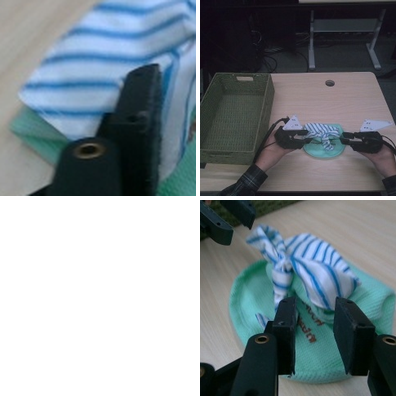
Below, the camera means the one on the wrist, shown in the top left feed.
which is nearer, point [115, 185] or point [94, 28]
=> point [115, 185]
Depth of the striped cloth at [192, 31] from the viewer (m)? Roughly is fine. Digits only.
=> 0.15
For this image, determine the depth of point [15, 124]. I need it in m. Roughly is fine. Digits only.
=> 0.20
